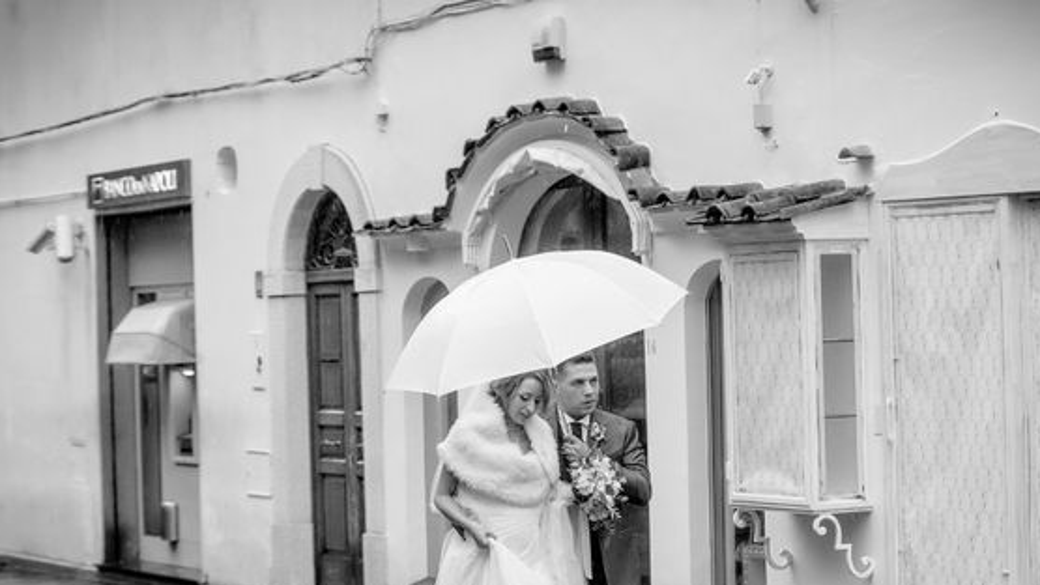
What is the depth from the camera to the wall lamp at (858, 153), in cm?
1275.0
